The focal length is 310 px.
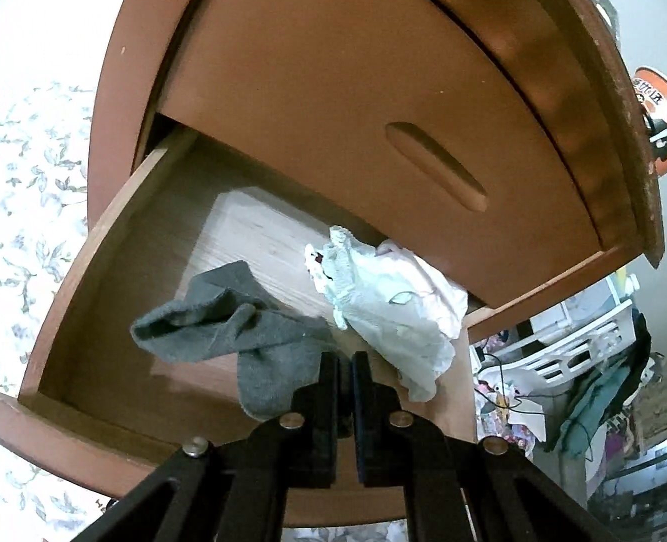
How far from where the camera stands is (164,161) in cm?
20.3

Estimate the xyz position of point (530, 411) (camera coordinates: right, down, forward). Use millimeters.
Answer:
(606, 428, 730)

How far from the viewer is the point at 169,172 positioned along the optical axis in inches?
9.68

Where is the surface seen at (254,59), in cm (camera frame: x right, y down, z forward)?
(-4.4, -11.8, 13.7)

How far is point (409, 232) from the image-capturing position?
0.783ft

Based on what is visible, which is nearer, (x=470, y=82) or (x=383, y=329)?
(x=470, y=82)

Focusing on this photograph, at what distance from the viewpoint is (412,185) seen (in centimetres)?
20.2

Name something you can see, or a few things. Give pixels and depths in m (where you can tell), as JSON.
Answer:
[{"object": "orange cup", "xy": [666, 123]}, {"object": "pink garment", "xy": [436, 288], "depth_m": 0.268}]

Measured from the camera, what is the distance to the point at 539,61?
0.368 ft

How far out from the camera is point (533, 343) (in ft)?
2.284

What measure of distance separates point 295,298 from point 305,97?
0.603ft

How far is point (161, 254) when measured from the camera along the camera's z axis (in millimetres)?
220

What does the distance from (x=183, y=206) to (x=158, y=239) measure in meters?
0.045

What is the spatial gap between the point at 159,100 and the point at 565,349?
950mm

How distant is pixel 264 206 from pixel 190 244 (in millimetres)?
100

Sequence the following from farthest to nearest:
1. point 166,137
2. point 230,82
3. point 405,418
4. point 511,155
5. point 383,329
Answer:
point 383,329 → point 166,137 → point 511,155 → point 230,82 → point 405,418

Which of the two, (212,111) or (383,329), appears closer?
(212,111)

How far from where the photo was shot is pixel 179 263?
0.228 metres
